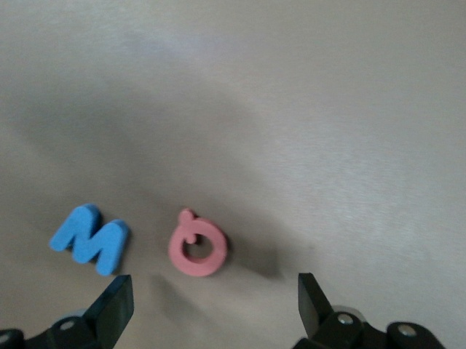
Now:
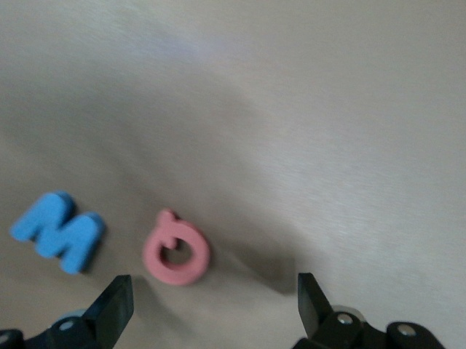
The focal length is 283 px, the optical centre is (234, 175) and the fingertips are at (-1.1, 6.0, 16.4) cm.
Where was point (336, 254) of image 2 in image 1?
[343, 238]
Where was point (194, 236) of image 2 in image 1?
[213, 231]
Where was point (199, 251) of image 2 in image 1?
[217, 244]
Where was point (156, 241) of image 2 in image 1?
[178, 238]
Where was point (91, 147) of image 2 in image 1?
[112, 161]
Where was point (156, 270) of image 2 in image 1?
[181, 264]
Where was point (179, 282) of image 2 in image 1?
[201, 274]
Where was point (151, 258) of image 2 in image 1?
[176, 254]
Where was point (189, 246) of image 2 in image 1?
[209, 240]
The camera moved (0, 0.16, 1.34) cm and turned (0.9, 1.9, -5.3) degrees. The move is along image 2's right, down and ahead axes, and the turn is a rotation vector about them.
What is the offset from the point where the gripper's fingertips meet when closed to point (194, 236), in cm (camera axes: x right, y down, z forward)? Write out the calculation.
Match in image 1: (213, 231)
Lens distortion: small
With the camera's turn undone = (213, 231) rotated by (-0.9, -1.9, 5.3) degrees = (198, 233)
Parallax in x = 198 - 194 = 4 px, too small to triangulate
Estimated depth ≈ 14.6 cm
Right of the camera = (x - centre x) × depth / focal length = (194 - 234) × 14.6 / 283 = -2.1 cm
Down from the camera = (y - centre y) × depth / focal length = (236 - 175) × 14.6 / 283 = 3.1 cm
Offset = (right, down, depth) - fingertips = (-2.1, 3.1, 14.6) - (-1.1, 6.0, 16.4) = (-1.0, -2.9, -1.8) cm
If I closed now, would that point be between the fingertips? no
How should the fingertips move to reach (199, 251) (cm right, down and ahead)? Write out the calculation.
Match in image 1: (217, 244)
Lens distortion: small
With the camera's turn undone = (217, 244) rotated by (-0.9, -1.9, 5.3) degrees = (201, 247)
Parallax in y = 247 - 251 = -4 px, too small to triangulate
Estimated depth ≈ 14.6 cm
Right of the camera = (x - centre x) × depth / focal length = (199 - 234) × 14.6 / 283 = -1.8 cm
Down from the camera = (y - centre y) × depth / focal length = (251 - 175) × 14.6 / 283 = 3.9 cm
Offset = (right, down, depth) - fingertips = (-1.8, 3.9, 14.6) - (-1.1, 6.0, 16.4) = (-0.7, -2.1, -1.8) cm
If I closed now, would that point be between the fingertips? no
